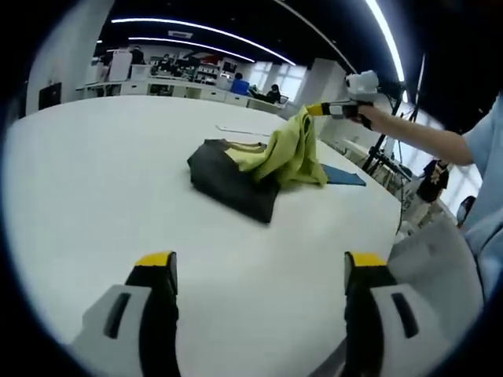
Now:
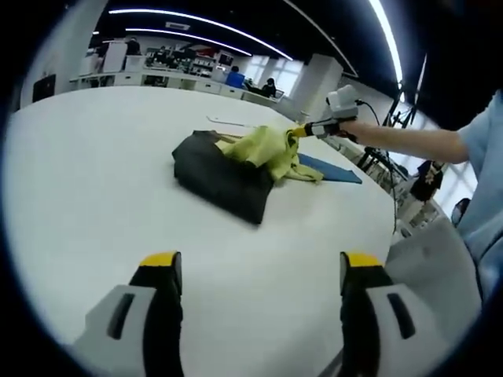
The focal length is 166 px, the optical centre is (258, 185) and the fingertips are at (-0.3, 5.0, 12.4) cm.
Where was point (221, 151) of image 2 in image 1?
[231, 158]
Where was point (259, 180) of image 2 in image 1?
[267, 184]
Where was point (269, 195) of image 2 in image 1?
[276, 198]
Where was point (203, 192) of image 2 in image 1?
[218, 196]
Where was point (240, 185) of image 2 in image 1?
[250, 189]
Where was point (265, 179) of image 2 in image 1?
[272, 183]
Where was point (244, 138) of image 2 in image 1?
[253, 145]
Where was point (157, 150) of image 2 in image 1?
[172, 158]
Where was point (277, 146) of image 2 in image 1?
[287, 150]
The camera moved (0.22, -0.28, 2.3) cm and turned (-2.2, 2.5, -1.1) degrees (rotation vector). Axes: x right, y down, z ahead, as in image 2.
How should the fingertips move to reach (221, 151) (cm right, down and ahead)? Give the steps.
In image 1: (231, 158)
Lens distortion: small
Corrected for the turn = (231, 158) rotated by (2.2, -2.5, 1.1) degrees = (224, 151)
Shift in x = 224 - 221 = 3 px, too small to triangulate
Depth ≈ 24.8 cm
Right of the camera ≈ -5.8 cm
Down from the camera ≈ -5.2 cm
Offset = (right, down, depth) - fingertips = (-5.8, -5.2, 24.8) - (-0.3, 5.0, 12.4) = (-5.5, -10.2, 12.4) cm
Would the fingertips close on that exact spot? no
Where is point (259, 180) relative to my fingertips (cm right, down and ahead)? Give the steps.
In image 1: (267, 184)
Lens distortion: small
Corrected for the turn = (267, 184) rotated by (2.2, -2.5, 1.1) degrees = (260, 178)
Shift in y = 178 - 180 = -2 px, too small to triangulate
Depth ≈ 26.2 cm
Right of the camera = (x - centre x) × depth / focal length = (259 - 258) × 26.2 / 166 = 0.2 cm
Down from the camera = (y - centre y) × depth / focal length = (180 - 185) × 26.2 / 166 = -0.8 cm
Offset = (right, down, depth) - fingertips = (0.2, -0.8, 26.2) - (-0.3, 5.0, 12.4) = (0.5, -5.8, 13.8) cm
Would the fingertips close on that exact spot? no
